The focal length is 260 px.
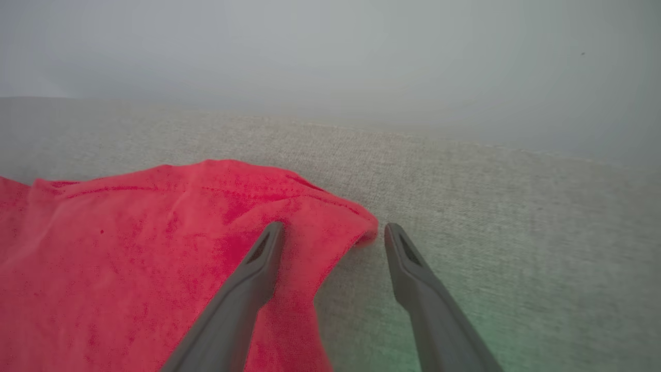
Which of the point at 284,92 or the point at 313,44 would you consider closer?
the point at 313,44

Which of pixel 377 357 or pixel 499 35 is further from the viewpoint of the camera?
pixel 499 35

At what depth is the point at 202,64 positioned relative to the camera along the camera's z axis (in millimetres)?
298

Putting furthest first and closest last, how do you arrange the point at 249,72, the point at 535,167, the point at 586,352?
1. the point at 249,72
2. the point at 535,167
3. the point at 586,352

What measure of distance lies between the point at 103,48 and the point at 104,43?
0.037 ft

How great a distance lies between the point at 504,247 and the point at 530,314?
3.1 centimetres

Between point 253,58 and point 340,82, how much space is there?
97 mm

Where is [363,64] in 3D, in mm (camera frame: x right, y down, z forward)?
(34, -119, 254)

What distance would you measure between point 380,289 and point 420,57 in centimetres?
20.8

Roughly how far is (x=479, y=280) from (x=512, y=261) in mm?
19

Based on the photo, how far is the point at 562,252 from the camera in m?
0.12

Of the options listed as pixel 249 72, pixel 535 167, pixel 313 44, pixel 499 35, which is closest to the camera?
pixel 535 167

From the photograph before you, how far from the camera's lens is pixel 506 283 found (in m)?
0.12

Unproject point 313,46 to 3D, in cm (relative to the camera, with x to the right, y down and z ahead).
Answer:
(-1.6, -13.4, 24.6)

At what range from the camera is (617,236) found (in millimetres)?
121

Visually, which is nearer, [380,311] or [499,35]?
[380,311]

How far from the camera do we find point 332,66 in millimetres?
264

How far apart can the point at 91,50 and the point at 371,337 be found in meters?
0.45

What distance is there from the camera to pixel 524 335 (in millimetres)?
108

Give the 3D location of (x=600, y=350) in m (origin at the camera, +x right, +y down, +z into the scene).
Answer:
(0.114, 0.070, 0.101)

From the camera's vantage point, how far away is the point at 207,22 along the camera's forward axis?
0.24 m

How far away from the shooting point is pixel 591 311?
108 mm

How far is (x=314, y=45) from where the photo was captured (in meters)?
0.24
